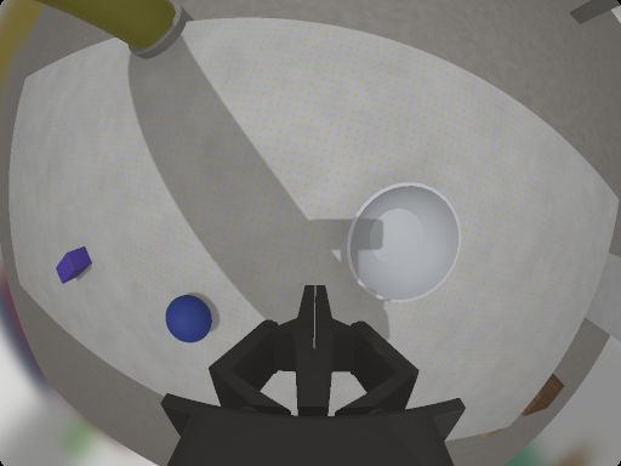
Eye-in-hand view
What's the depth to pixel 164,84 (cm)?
21.4 centimetres.
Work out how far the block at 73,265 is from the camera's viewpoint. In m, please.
0.233 metres.
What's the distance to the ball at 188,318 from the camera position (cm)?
21.9 centimetres.
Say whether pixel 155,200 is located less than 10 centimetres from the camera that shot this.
No.
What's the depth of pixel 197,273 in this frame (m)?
0.260 metres.
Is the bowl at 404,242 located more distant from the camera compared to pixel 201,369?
No.
